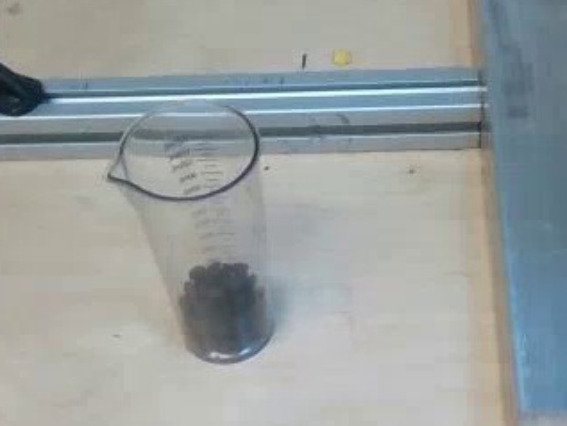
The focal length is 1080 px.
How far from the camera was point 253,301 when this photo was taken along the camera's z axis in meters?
0.448

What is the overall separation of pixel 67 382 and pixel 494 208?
7.85 inches

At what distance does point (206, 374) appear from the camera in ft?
1.542

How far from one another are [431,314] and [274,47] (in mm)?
202

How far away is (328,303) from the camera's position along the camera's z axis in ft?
1.607

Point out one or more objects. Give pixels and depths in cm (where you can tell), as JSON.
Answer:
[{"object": "metal bar", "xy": [553, 256], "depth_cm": 43.2}, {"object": "aluminium rail", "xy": [106, 113], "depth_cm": 54.2}, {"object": "measuring glass", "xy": [204, 238]}]

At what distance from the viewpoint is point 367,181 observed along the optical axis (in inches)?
21.16

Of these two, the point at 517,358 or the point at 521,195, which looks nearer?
the point at 517,358

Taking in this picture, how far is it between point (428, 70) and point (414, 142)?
0.120ft

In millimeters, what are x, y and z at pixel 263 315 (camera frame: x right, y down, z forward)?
(-8, 44, 464)

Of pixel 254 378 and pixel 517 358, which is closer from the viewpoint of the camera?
pixel 517 358

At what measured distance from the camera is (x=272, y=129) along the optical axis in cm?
54.5

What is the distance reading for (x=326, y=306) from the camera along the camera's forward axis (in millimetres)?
489

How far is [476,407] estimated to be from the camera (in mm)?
448

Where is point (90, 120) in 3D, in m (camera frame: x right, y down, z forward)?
(-0.095, -0.045, 0.544)

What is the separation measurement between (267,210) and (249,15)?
15.1cm

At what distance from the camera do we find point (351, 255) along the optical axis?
50.8 cm

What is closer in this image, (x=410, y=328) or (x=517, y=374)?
(x=517, y=374)
